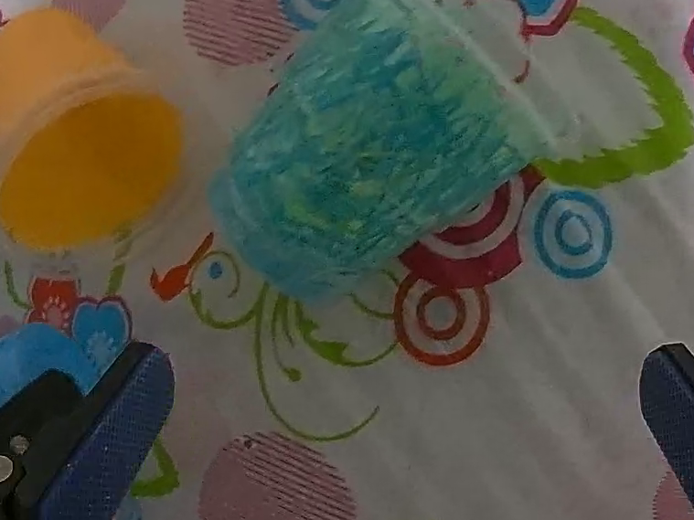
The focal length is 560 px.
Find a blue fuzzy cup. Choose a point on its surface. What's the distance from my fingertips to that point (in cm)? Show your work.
Where the fingertips would meet: at (409, 343), depth ≈ 12.9 cm
Blue fuzzy cup: at (391, 122), depth ≈ 12.0 cm
Ahead = object depth - fingertip depth = 12.0 - 12.9 = -0.9 cm
Right of the fingertips ≈ -0.4 cm
Down from the fingertips ≈ -5.1 cm
Straight-line distance = √(ahead² + right² + down²) = √((-0.9)² + (-0.4)² + (-5.1)²) = 5.2 cm
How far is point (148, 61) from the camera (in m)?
0.207
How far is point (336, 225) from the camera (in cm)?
12.9
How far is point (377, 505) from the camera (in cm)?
16.1
